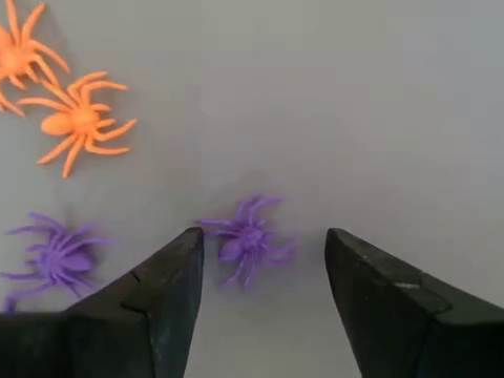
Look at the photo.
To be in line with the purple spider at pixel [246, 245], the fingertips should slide 0.7 cm to the left.
